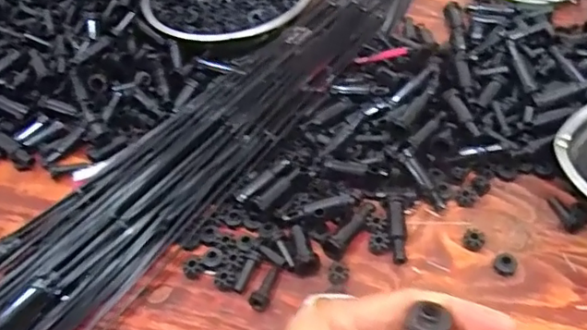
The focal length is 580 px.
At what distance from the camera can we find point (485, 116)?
23.72 inches

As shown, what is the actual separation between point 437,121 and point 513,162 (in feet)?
0.28

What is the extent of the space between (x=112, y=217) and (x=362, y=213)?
0.23 m

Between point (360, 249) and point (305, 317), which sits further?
point (360, 249)

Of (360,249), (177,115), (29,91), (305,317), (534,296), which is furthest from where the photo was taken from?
(29,91)

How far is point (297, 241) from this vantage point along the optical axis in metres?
0.55

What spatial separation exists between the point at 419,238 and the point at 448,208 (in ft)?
0.15

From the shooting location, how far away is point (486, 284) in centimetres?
50.6

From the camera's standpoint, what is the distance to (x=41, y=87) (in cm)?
70.6

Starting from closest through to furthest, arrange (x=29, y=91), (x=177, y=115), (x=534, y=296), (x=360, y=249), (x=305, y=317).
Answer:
1. (x=305, y=317)
2. (x=534, y=296)
3. (x=360, y=249)
4. (x=177, y=115)
5. (x=29, y=91)

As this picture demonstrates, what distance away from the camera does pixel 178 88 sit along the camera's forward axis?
68.1cm

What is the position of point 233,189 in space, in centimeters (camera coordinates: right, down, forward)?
(-6.1, 2.3, 58.8)

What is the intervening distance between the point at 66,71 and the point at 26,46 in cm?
9.2

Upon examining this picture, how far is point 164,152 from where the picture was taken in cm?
59.5

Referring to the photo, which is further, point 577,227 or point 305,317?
point 577,227

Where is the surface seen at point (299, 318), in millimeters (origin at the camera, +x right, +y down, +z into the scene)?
(3, 72, 282)

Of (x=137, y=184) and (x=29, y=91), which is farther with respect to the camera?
(x=29, y=91)

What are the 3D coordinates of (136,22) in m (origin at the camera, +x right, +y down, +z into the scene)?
(-0.209, -0.189, 0.762)

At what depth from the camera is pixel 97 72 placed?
0.71m

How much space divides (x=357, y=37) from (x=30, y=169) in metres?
0.41

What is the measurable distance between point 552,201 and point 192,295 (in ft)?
1.16

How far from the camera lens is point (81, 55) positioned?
2.369ft

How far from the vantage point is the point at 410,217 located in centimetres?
56.5
